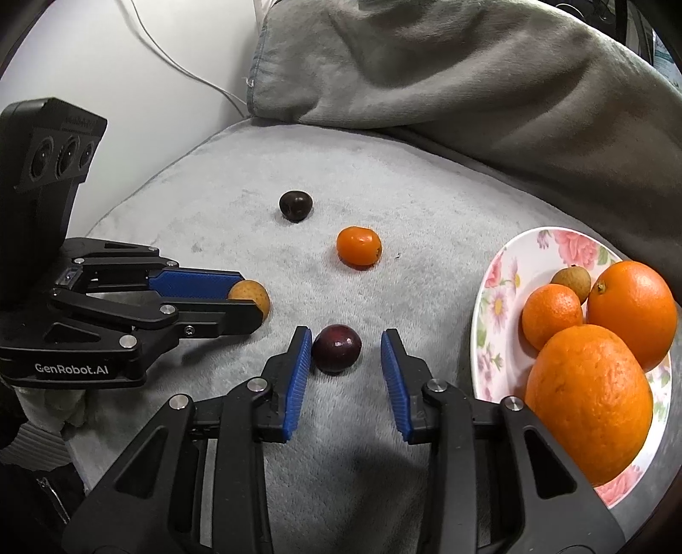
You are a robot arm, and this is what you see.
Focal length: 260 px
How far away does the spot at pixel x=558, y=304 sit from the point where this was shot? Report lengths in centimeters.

9.5 centimeters

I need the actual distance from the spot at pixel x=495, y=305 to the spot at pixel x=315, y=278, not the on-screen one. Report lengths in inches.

4.1 inches

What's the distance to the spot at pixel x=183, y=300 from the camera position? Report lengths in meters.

0.104 meters

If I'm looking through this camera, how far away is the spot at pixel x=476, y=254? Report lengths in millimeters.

162 millimeters

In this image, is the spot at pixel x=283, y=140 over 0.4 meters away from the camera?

No

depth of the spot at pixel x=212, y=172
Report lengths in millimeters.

260 millimeters

